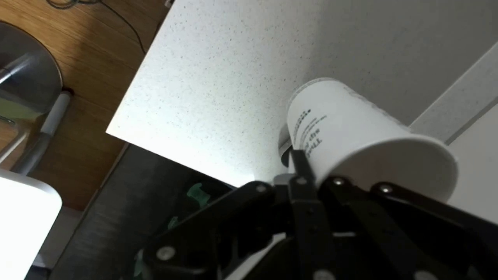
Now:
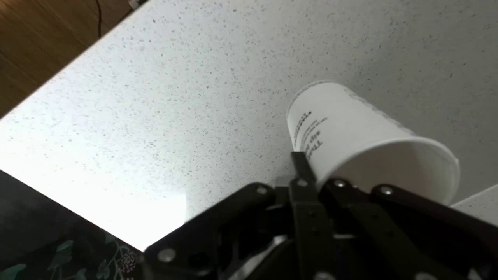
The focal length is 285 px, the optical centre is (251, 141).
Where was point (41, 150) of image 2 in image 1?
[145, 120]
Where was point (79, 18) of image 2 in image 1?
[125, 49]
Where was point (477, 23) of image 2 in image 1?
out of view
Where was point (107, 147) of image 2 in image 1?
[182, 105]
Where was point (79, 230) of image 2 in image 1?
[179, 208]
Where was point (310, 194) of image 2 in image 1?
on the gripper
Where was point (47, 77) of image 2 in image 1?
[117, 104]
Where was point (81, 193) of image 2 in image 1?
[176, 145]
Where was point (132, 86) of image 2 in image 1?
[185, 57]
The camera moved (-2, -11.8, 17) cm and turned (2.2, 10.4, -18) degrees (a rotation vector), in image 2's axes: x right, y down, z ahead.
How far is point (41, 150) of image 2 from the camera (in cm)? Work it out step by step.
Match in image 1: (145, 120)
Lens distortion: small
Without the rotation = (145, 120) rotated by (-2.2, -10.4, 18) degrees = (94, 87)
Shift in y = 87 - 150 = -63 px
Pixels from centre = 87 - 141 = -54 px
Depth = (focal length × move down - pixels from centre × move ahead) / shift = (285 × (-11.8) - (-54) × 17) / (-63) = (-3363 - (-918)) / (-63) = -2445 / (-63) = 38.8 cm
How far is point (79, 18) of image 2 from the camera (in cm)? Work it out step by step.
Match in image 1: (125, 49)
Lens distortion: small
Without the rotation = (125, 49) rotated by (-2.2, -10.4, 18) degrees = (98, 8)
Shift in x = 98 - 79 = 19 px
Pixels from centre = 98 - 251 = -153 px
Depth = (focal length × move right - pixels from centre × move ahead) / shift = (285 × (-2) - (-153) × 17) / 19 = (-570 - (-2601)) / 19 = 2031 / 19 = 106.9 cm
